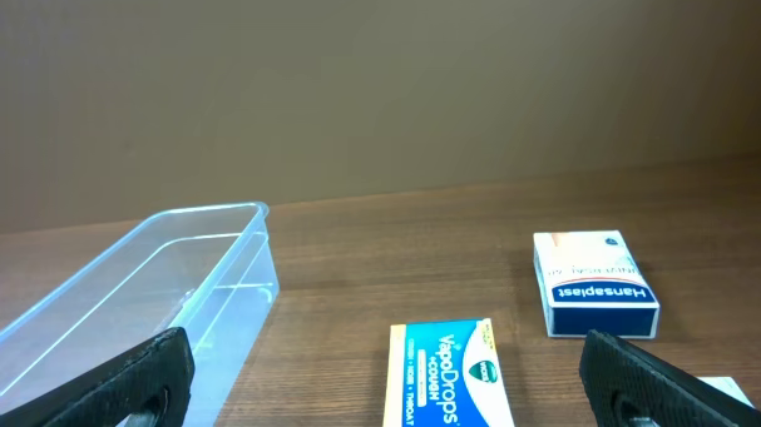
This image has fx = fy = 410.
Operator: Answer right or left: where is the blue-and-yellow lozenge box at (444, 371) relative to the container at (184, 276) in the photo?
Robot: right
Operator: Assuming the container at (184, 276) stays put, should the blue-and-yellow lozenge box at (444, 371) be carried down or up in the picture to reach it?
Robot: up
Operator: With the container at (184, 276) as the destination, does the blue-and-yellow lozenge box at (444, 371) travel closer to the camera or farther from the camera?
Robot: farther
